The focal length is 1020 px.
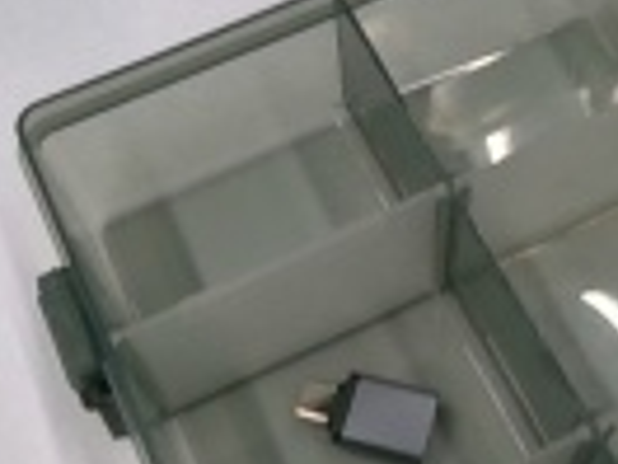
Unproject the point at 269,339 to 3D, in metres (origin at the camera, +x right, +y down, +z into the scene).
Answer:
(-0.007, 0.021, 0.196)

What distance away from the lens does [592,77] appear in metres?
0.232

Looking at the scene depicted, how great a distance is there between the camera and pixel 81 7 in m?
0.257

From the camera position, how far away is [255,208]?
0.737ft

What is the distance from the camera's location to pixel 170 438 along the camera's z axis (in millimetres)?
203

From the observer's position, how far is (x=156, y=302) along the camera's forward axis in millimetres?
217

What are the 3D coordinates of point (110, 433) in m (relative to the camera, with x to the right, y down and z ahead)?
(-0.040, 0.041, 0.206)

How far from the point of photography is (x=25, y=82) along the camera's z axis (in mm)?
248

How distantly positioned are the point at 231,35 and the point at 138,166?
3.5cm

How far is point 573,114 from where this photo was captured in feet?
0.746

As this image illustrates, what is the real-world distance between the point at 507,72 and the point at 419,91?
0.069ft

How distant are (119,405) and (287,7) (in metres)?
0.081

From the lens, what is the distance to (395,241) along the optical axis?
18.3 centimetres

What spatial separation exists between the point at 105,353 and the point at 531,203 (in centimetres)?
8.5

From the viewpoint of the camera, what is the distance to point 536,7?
0.742 feet

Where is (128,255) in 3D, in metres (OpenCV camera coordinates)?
(-0.038, 0.005, 0.223)

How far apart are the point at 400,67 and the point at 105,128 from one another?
66 millimetres
